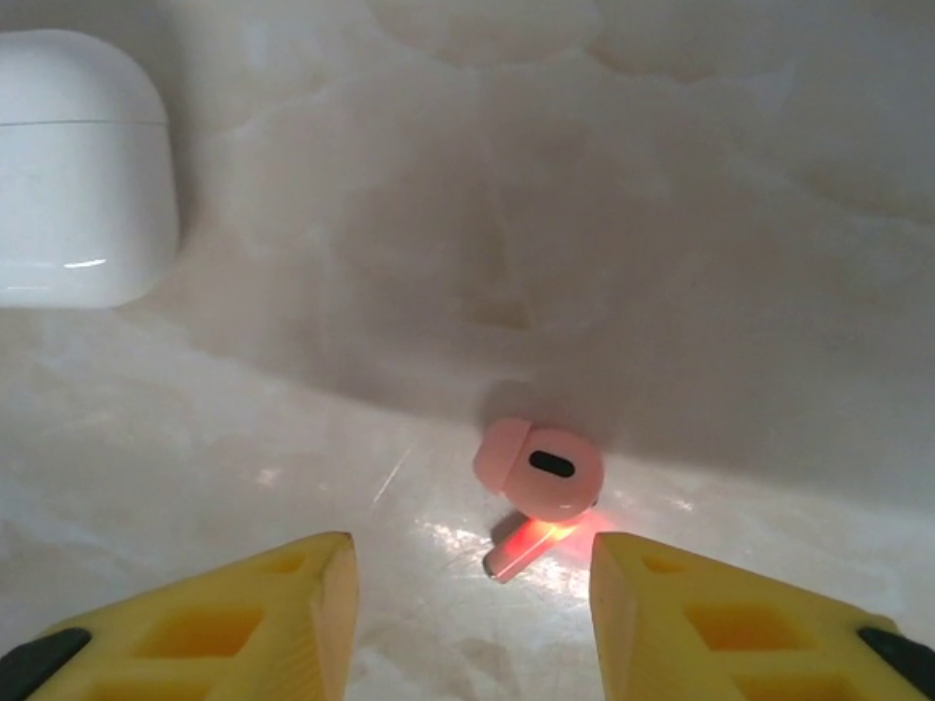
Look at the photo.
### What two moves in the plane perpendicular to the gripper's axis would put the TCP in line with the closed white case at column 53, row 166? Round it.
left: 6 cm and up: 5 cm

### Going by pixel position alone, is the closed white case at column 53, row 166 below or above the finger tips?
above

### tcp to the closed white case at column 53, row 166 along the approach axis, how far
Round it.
3 cm

